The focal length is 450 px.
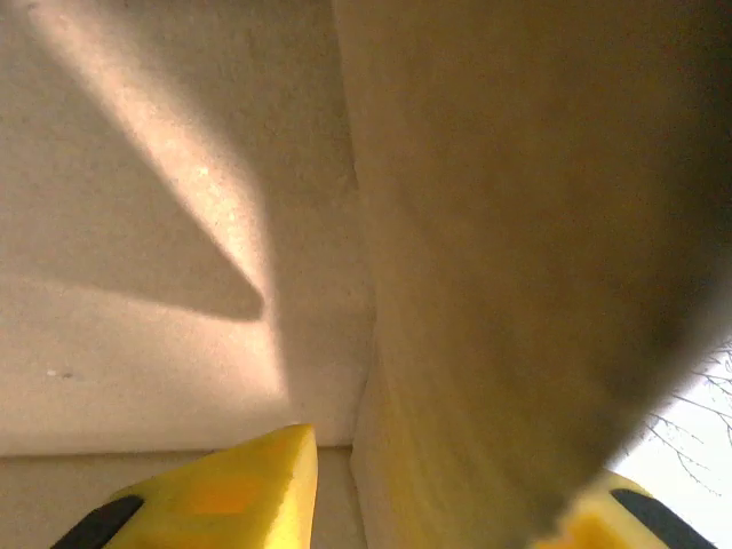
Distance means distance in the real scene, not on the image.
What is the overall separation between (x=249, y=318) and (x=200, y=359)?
0.020 metres

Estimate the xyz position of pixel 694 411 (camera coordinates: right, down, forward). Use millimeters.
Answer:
(114, 48, 155)

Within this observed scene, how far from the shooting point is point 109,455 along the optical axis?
146mm

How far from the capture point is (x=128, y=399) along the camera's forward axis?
140 millimetres

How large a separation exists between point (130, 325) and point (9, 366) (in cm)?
4.0

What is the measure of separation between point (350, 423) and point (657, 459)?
0.364ft

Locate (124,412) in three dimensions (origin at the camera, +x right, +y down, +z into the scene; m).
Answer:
(-0.079, 0.044, 0.142)

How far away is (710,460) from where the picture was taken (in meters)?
0.159

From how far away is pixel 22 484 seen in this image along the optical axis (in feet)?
0.462

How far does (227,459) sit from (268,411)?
0.070 m

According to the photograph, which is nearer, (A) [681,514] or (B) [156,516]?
(B) [156,516]

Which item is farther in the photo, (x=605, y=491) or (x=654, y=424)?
(x=654, y=424)

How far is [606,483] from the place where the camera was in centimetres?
6.6

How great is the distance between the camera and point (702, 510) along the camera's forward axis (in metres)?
0.163

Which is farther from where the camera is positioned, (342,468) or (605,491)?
(342,468)

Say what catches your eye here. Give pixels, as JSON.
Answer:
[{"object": "wall", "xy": [515, 287]}]

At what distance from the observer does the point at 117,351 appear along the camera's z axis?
137mm

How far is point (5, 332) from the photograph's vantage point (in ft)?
0.436
